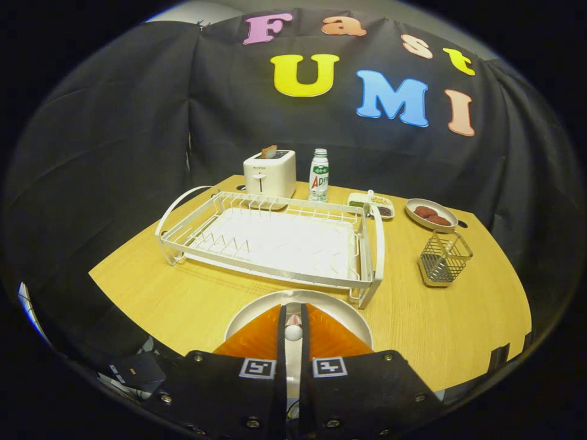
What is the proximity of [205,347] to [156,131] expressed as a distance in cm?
94.3

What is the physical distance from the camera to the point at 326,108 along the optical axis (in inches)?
26.97

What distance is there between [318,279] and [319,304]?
4.3 centimetres

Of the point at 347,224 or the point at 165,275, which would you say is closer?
the point at 165,275

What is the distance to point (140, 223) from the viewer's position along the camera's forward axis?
72.1 cm

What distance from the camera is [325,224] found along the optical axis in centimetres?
49.2

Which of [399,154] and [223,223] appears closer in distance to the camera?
[223,223]

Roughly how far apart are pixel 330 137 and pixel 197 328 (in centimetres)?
82.2

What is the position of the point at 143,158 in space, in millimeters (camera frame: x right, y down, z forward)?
(-650, -316, 654)

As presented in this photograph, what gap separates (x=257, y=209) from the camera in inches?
21.94

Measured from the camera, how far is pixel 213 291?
305 millimetres

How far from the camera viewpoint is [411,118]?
0.615 metres

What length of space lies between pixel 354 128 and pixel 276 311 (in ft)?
2.650

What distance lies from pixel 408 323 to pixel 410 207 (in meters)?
0.484

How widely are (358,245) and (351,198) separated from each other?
28.8cm

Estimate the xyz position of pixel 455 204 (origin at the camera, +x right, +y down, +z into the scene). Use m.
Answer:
(0.763, -0.095, 0.718)

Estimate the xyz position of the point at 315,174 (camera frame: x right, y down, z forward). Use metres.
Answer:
(0.061, -0.148, 0.551)

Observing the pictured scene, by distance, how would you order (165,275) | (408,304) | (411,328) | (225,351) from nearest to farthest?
(225,351)
(411,328)
(408,304)
(165,275)

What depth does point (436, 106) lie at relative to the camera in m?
0.545

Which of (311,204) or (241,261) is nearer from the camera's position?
(241,261)

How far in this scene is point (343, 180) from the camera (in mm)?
823

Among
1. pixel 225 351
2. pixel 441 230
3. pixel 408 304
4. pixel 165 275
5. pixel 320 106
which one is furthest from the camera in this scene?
pixel 320 106

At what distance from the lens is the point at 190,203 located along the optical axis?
631mm
